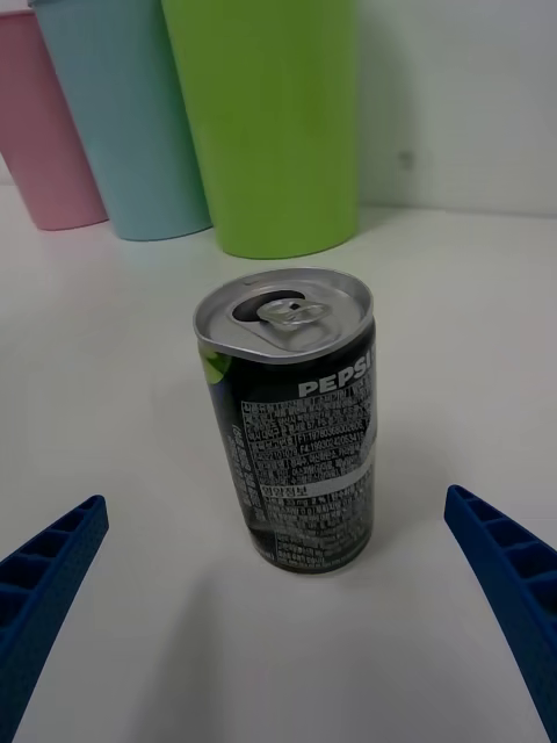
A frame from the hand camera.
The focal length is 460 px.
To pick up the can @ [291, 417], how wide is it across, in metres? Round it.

Around 0.05 m.

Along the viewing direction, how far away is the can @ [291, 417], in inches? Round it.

Around 5 in.

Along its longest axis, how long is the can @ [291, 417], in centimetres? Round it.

Around 11 cm.

